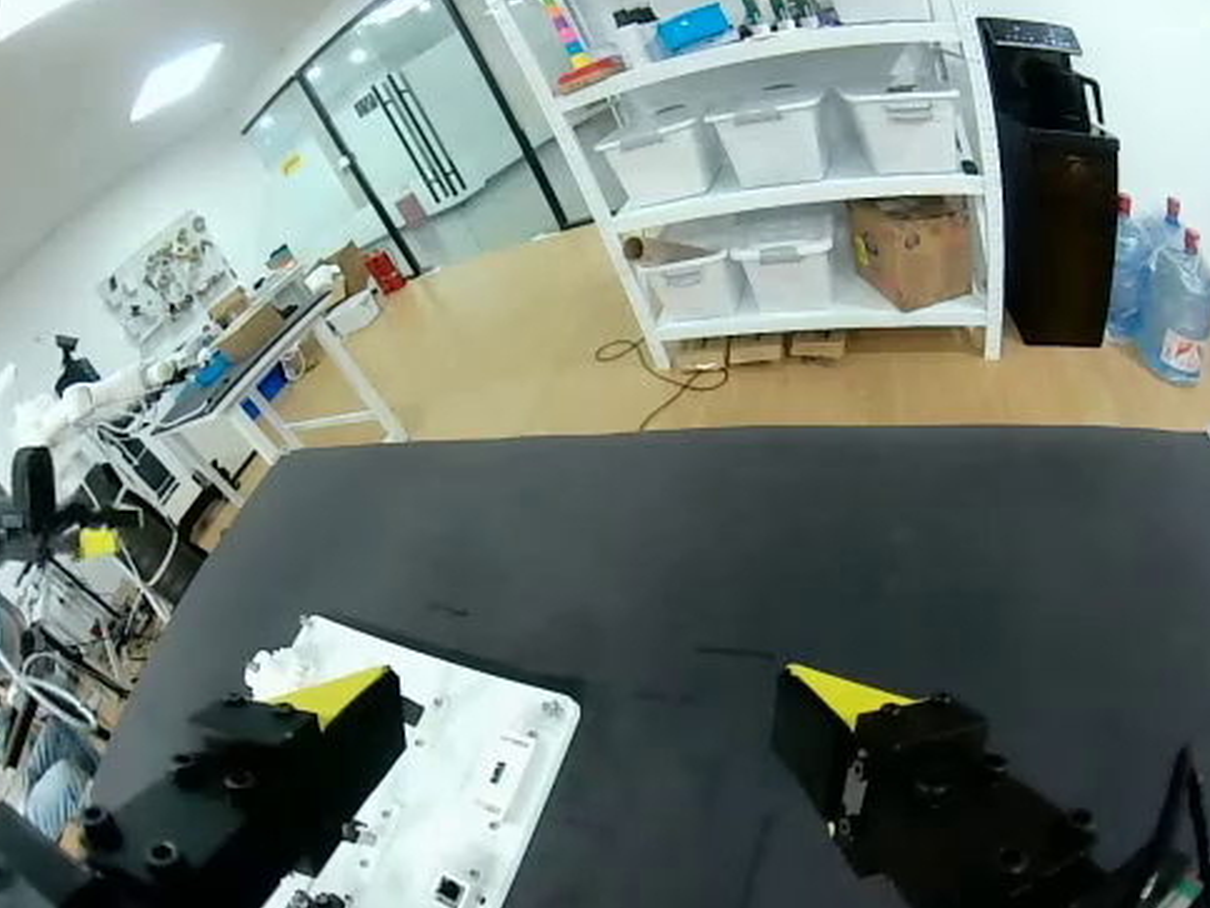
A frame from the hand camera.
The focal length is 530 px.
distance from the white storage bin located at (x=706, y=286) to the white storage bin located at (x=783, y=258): 25.2cm
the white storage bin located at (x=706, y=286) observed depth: 146.3cm
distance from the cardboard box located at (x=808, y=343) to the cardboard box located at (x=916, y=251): 44.1cm
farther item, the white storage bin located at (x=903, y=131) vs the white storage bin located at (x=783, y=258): the white storage bin located at (x=783, y=258)
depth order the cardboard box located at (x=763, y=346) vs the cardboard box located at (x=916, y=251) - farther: the cardboard box located at (x=763, y=346)
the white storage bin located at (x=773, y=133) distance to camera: 103.4cm
